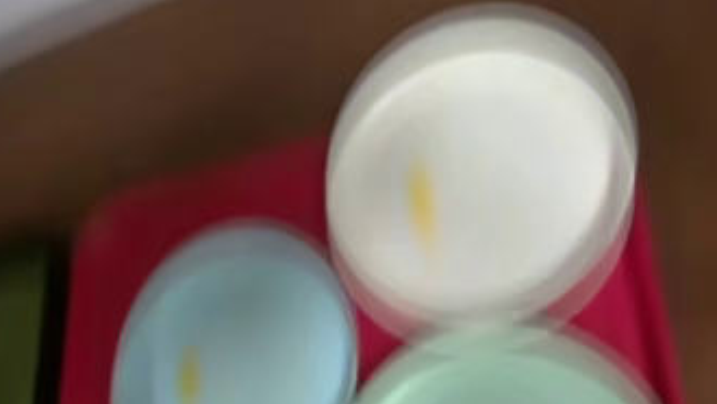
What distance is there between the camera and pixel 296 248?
1.584 feet

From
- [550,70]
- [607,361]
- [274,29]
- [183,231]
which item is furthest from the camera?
[274,29]

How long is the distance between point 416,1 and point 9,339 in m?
0.420

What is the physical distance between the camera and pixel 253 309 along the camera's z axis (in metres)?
0.480

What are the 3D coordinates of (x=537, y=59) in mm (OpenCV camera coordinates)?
(108, -85, 429)

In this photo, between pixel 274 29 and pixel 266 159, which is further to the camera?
pixel 274 29

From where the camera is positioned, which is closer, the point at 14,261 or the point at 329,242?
the point at 329,242

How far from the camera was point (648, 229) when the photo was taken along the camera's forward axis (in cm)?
39.6

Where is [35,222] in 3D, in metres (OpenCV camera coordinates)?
(-0.280, 0.019, 0.616)

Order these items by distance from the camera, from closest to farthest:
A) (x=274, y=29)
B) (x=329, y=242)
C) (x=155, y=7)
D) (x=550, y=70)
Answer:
(x=550, y=70), (x=329, y=242), (x=274, y=29), (x=155, y=7)

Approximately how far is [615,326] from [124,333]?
1.100ft

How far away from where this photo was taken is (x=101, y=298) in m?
0.540

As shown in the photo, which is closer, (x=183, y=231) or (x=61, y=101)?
(x=183, y=231)

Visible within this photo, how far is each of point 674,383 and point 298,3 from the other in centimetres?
40.6

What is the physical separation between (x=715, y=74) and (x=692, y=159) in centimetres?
5.7

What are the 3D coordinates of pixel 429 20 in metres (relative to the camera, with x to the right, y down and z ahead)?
(0.052, -0.132, 0.523)

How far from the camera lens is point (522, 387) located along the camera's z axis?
388 mm

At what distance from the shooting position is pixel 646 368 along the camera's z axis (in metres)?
0.366

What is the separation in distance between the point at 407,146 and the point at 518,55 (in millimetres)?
88

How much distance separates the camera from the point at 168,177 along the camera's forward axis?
1.872 feet

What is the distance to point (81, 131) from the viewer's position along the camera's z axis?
0.639m

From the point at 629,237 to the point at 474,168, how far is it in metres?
0.101

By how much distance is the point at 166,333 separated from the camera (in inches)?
19.63
